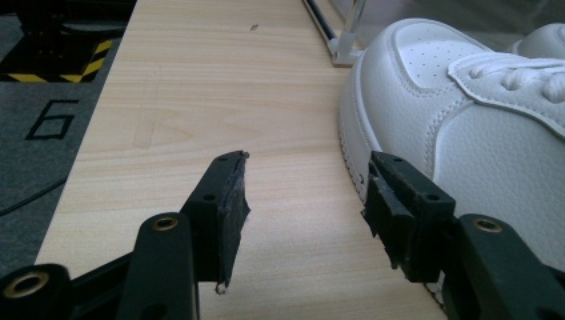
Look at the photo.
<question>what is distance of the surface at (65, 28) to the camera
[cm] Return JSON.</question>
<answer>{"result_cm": 126.3}</answer>
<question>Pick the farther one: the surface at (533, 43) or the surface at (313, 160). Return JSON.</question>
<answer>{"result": "surface at (533, 43)"}</answer>
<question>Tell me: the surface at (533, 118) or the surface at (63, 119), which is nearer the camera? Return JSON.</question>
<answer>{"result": "surface at (533, 118)"}</answer>
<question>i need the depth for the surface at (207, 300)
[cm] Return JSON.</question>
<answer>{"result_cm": 11.5}</answer>
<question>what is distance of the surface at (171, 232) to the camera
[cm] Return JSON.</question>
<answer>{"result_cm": 6.5}</answer>
